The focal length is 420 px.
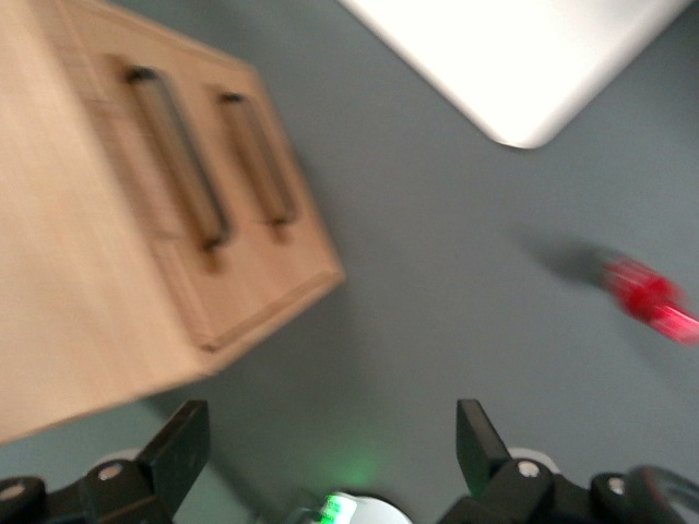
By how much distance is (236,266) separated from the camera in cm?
40.6

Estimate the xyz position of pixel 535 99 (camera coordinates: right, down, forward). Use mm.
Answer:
(222, -199, 511)

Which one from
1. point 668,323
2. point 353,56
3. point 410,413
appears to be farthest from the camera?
point 410,413

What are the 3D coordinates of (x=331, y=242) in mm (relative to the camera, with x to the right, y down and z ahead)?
(-35, -30, 638)

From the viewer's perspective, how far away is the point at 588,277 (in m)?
0.541

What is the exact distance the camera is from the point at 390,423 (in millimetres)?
680

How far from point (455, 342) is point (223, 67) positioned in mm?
489

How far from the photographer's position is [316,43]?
0.578 meters

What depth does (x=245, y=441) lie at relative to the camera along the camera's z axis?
788 mm

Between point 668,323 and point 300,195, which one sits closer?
point 668,323

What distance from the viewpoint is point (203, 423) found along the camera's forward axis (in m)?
0.142

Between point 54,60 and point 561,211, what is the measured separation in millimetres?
539

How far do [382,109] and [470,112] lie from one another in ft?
0.381

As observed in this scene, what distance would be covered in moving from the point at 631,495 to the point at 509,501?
0.085 ft

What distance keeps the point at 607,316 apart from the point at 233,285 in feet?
1.545

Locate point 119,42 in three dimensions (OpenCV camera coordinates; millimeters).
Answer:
(-204, -192, 362)

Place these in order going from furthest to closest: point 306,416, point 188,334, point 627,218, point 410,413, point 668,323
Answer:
point 306,416, point 410,413, point 627,218, point 668,323, point 188,334

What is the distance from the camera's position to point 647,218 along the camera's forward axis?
1.659 ft

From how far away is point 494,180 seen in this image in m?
0.550

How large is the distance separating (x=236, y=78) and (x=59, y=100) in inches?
11.41

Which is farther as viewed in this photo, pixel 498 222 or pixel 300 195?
pixel 300 195

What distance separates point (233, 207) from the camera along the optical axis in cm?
43.6

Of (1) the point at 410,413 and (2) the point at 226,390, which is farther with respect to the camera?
(2) the point at 226,390
